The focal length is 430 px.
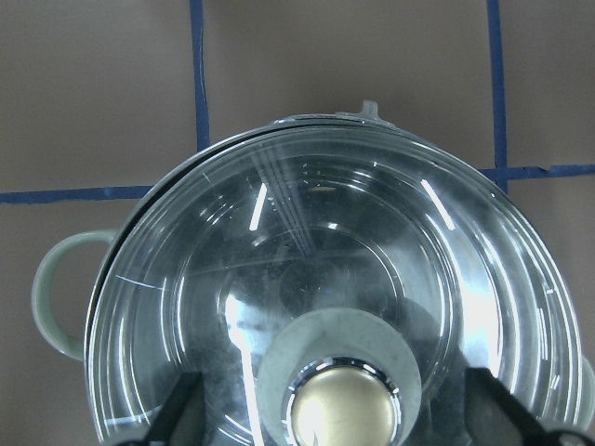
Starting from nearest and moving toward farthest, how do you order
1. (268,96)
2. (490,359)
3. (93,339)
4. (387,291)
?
(93,339) < (490,359) < (387,291) < (268,96)

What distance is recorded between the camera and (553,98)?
1.156 feet

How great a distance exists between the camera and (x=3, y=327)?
351mm

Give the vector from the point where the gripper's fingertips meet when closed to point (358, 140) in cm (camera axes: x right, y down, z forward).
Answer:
(1.8, -9.9, 5.8)

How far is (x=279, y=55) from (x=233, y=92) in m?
0.05

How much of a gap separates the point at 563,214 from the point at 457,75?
5.65 inches

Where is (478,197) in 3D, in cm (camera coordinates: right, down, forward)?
(9.0, -1.3, 21.9)

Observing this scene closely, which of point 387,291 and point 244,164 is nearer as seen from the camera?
point 244,164

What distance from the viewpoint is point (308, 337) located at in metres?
0.17

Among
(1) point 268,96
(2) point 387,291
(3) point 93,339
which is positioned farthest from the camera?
(1) point 268,96

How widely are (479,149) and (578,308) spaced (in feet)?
0.52

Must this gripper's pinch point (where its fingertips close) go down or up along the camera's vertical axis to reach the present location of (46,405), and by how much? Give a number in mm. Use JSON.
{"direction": "down", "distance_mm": 92}

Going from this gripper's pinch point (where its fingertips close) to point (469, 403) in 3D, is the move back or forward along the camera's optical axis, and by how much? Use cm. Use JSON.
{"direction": "back", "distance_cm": 2.0}

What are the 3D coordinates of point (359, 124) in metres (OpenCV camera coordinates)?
(0.030, -0.049, 0.215)

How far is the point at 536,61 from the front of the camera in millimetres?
351

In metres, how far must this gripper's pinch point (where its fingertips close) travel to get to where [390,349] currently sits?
0.03

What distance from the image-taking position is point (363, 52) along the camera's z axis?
34.9 cm

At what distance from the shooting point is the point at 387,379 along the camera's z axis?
0.16m

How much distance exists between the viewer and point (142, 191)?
0.35 m

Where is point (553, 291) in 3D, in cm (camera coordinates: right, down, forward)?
(12.5, 3.4, 21.2)

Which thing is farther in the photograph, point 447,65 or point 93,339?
point 447,65

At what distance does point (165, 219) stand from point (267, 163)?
0.06 metres

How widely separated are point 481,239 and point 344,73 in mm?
185

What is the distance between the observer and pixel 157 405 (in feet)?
0.79

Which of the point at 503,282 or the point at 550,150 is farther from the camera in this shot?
the point at 550,150

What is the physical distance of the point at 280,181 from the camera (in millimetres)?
250

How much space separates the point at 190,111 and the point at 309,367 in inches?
9.97
